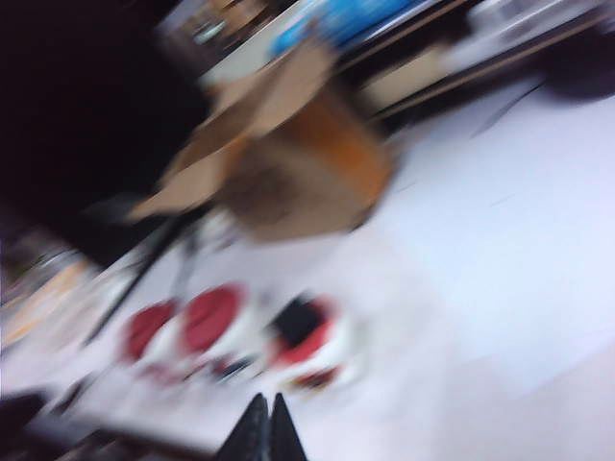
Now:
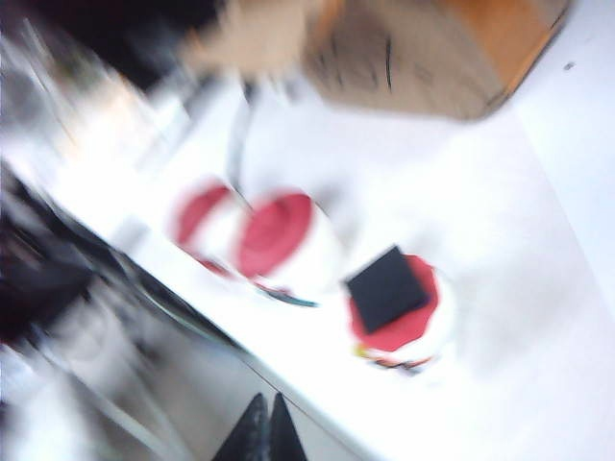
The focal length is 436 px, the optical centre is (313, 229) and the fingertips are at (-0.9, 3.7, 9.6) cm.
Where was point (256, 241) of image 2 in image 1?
[198, 318]
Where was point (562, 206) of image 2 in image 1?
[414, 264]
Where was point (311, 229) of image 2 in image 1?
[243, 302]
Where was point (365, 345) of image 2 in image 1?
[291, 363]
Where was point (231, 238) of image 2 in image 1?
[177, 333]
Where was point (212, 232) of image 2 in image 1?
[162, 340]
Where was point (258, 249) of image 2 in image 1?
[201, 321]
